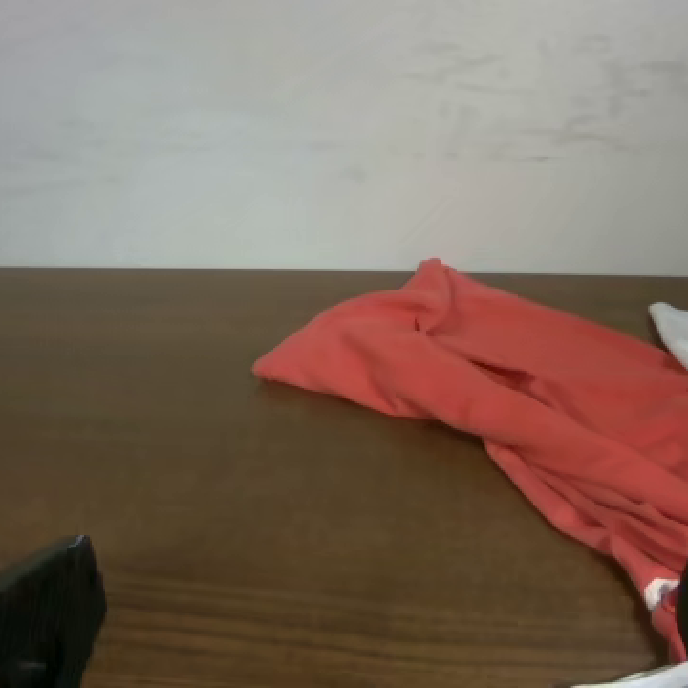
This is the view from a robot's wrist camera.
(1) left or right of the jaws: the red fabric located at (x=610, y=436)
Solution: Right.
(2) What's the along-axis gap between the gripper tips and the red fabric located at (x=610, y=436) (centimetres)? Roughly is fine. Don't use digits.
Solution: Twenty-five centimetres.
